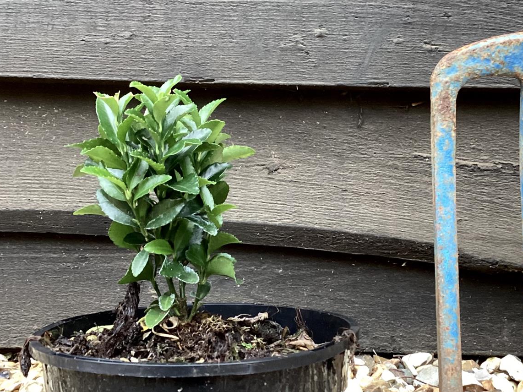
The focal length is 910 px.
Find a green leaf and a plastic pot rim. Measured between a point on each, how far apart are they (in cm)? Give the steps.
Green leaf: at (107, 116), depth ≈ 47.9 cm
Plastic pot rim: at (189, 367), depth ≈ 43.0 cm
Difference in the image plane ≈ 13.5 cm
Depth difference = 47.9 - 43.0 = 4.9 cm
Straight-line distance = √(difference in the image plane² + depth difference²) = √(13.5² + 4.9²) = 14.4 cm
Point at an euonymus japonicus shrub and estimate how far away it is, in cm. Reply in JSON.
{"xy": [162, 191], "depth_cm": 48.4}
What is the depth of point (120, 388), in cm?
43.9
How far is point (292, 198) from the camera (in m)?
0.68
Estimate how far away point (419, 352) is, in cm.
71.4
